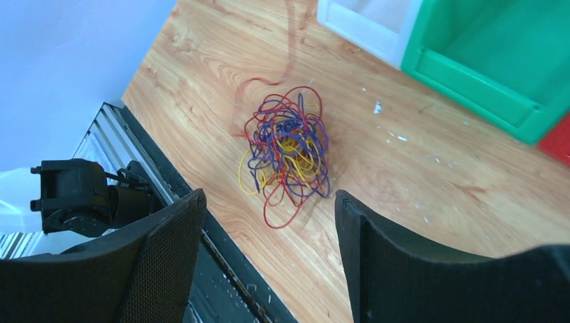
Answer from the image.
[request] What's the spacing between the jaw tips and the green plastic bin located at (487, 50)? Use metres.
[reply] 0.248 metres
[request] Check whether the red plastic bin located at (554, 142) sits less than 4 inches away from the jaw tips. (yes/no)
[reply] no
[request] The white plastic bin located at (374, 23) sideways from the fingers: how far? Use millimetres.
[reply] right 93 millimetres
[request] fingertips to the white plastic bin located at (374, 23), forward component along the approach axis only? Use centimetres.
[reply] 19.6 centimetres
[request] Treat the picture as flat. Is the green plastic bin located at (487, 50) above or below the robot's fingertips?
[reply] above
